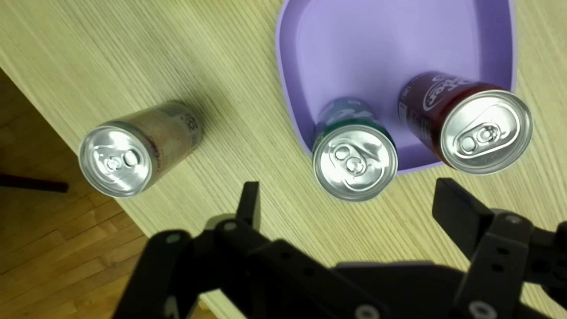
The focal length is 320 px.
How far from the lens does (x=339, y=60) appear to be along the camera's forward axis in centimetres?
29.2

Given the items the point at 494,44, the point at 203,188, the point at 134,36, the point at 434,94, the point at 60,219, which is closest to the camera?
the point at 434,94

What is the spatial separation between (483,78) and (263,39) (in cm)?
19.7

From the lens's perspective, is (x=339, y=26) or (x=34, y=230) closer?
(x=339, y=26)

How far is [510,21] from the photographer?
0.832ft

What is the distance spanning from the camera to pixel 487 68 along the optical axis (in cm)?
27.8

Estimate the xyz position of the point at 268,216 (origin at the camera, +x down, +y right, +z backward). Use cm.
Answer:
(6.2, -1.9, -35.1)

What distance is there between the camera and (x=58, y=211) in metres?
1.223

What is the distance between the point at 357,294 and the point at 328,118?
192 millimetres

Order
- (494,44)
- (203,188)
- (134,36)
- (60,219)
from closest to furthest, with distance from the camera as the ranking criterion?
(494,44), (134,36), (203,188), (60,219)

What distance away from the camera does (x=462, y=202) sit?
0.133 meters

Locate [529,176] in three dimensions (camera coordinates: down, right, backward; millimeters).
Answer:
(16, 234, -313)

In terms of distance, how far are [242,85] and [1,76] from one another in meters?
1.199

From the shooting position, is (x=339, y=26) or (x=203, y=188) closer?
(x=339, y=26)

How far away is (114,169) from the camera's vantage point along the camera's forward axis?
8.99 inches

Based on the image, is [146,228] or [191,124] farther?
[146,228]

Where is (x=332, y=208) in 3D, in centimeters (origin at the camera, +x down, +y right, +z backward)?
(5.1, 4.9, -34.2)

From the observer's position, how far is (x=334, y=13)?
281 mm

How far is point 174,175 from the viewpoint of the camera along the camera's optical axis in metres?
0.347

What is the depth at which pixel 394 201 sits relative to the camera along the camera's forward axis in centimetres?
33.3

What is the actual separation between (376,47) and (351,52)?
22 millimetres

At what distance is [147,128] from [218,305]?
257 mm
